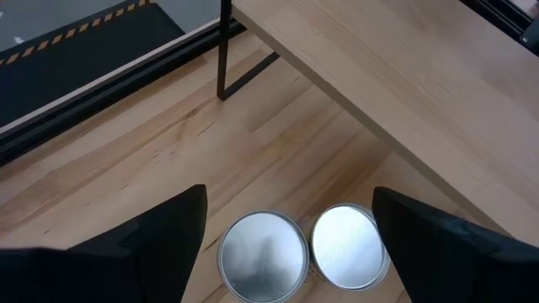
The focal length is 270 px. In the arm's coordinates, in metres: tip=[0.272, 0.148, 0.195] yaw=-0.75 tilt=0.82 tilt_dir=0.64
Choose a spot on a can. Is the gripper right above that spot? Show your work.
Can: at (263, 252)
Going straight down, the gripper lands at: (257, 242)
Offset right in the image ≈ 0.004 m
Offset up in the image ≈ -0.007 m
Image right, in the arm's axes = (cos(yaw), sin(yaw)) = (cos(-0.75), sin(-0.75)) = (0.732, -0.682)
Image up, in the arm's axes = (-sin(yaw), cos(yaw)) = (0.682, 0.732)
Move = offset right × image right + offset up × image up = 0.004 × (0.732, -0.682) + (-0.007) × (0.682, 0.732) = (-0.002, -0.008) m
Target = tip + move = (0.272, 0.148) + (-0.002, -0.008) = (0.270, 0.140) m
Length of the move = √((-0.002)² + (-0.008)²) = 0.008 m
Lined up (within 0.02 m)? 0.008 < 0.02, so yes
